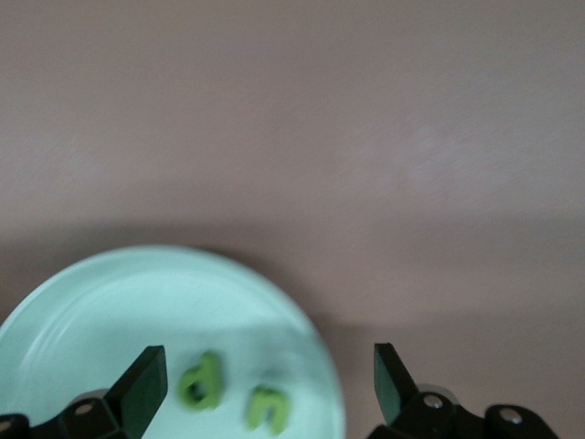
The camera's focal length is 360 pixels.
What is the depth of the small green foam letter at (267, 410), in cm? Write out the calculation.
True span ≈ 2.4 cm
Edge pixels: (248, 406), (288, 416)
Apparent span = √((288 − 248)² + (416 − 406)²) = 41 px
Distance = focal length × true span / apparent span = 360 × 2.4 / 41 = 21.1 cm
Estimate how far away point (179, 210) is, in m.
0.209
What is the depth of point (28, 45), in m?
0.203
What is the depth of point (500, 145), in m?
0.207
